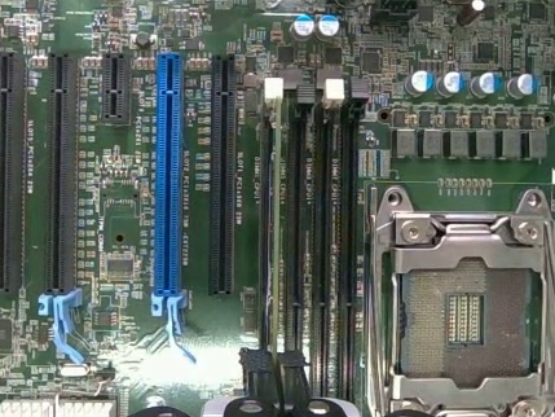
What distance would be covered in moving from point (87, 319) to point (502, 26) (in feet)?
0.66

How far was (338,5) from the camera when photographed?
19.8 cm

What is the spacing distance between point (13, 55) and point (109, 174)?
57 millimetres

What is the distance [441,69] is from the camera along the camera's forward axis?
0.20m

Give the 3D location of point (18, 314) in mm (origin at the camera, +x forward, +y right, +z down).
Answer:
(194, -100, 41)

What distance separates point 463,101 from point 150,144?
0.409 ft

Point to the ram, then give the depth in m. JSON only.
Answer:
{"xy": [274, 224], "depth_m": 0.195}

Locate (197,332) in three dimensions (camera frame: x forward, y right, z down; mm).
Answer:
(200, -31, 48)

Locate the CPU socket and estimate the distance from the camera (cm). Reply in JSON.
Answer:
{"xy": [470, 302], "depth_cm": 20.6}

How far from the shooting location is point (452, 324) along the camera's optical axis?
0.674ft

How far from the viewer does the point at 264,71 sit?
0.647ft

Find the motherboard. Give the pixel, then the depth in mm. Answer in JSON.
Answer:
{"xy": [122, 250], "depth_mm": 196}

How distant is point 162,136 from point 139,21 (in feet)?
0.16

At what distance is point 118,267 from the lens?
0.20 metres

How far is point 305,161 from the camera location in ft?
0.65

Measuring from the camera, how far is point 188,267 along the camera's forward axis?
19.9 cm

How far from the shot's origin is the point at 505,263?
0.20 m
